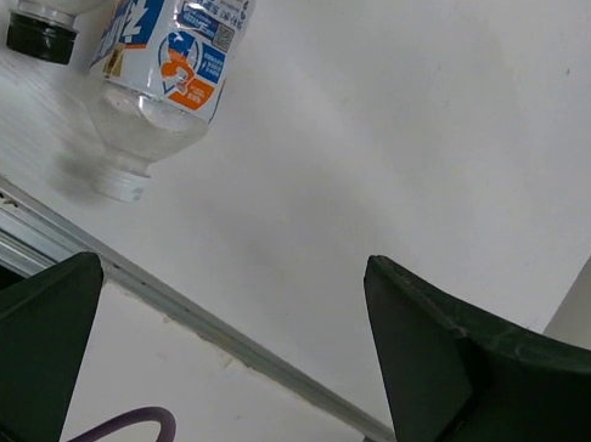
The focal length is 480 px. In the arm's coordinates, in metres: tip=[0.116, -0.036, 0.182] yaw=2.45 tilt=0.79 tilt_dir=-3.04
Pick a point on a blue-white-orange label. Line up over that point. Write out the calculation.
Blue-white-orange label: pixel (176, 24)
Spot straight below the gripper: (70, 156)
Gap right in the image: about 0.042 m
Gap up in the image: about 0.073 m
Image right, in the arm's axes = (cos(yaw), sin(yaw)) = (cos(2.45), sin(2.45)) = (-0.770, 0.638)
Image up, in the arm's axes = (-sin(yaw), cos(yaw)) = (-0.638, -0.770)
Move = gap right * image right + gap up * image up = 0.042 * (-0.770, 0.638) + 0.073 * (-0.638, -0.770) = (-0.079, -0.029) m
Goal = tip + move = (0.116, -0.036) + (-0.079, -0.029) = (0.037, -0.065) m
Distance to move = sqrt((-0.079)^2 + (-0.029)^2) = 0.084 m
Lined up before moving (within 0.02 m)? 0.084 >= 0.02, so no
